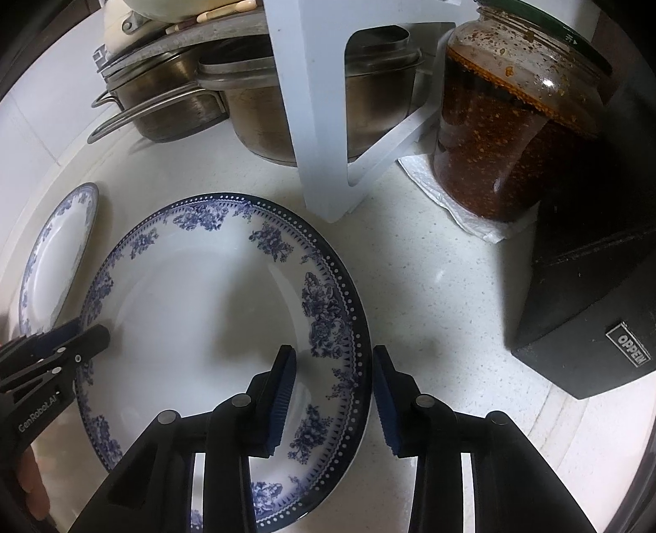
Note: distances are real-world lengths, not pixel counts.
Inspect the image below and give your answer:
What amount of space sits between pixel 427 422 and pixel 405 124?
17.0cm

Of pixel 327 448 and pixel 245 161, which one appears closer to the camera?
pixel 327 448

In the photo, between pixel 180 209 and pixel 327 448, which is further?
pixel 180 209

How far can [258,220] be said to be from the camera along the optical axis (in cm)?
14.2

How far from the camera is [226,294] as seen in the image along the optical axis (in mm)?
136

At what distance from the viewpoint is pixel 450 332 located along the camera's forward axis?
5.00 inches

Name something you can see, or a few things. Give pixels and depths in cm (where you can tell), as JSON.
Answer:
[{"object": "larger plate", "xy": [203, 314], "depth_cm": 13.2}, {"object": "black box", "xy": [599, 309]}, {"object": "white rack", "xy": [320, 121], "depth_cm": 7.4}]

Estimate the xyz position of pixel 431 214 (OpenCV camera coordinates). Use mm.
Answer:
(69, -36, 161)

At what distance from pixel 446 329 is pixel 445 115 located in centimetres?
12.5

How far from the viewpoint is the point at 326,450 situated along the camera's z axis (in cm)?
8.9

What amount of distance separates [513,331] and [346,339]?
0.11m

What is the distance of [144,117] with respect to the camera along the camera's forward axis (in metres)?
0.18

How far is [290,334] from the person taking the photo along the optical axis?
12.3cm

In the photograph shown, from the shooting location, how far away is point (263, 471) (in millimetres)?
92

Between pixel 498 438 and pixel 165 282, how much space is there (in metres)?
0.18

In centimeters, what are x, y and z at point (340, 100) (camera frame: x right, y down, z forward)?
(0.4, -5.3, 7.0)

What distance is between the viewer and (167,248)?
14.8 centimetres

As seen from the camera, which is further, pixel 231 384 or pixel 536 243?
pixel 536 243
